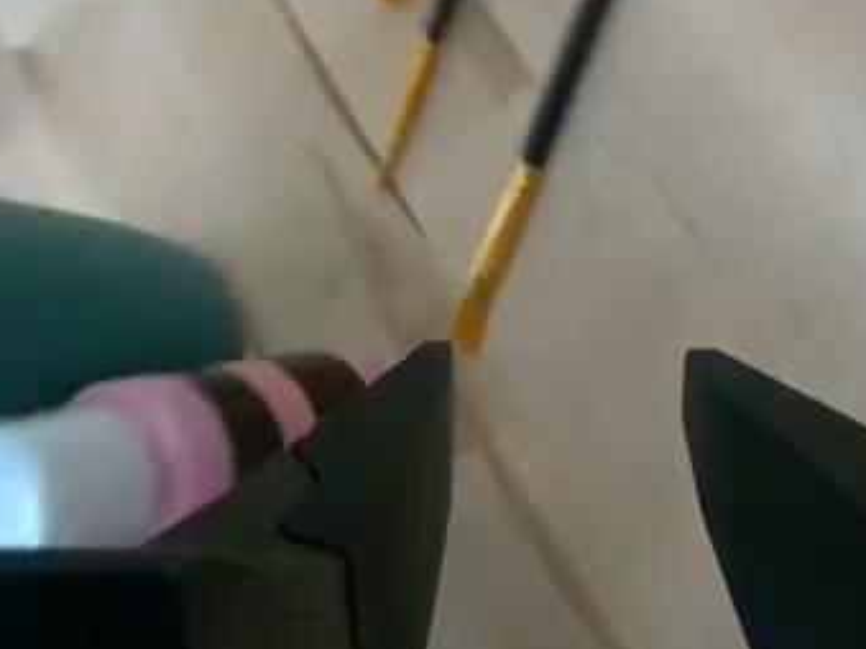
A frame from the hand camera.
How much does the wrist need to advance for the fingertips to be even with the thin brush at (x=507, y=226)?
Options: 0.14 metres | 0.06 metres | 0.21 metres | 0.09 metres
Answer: 0.09 metres
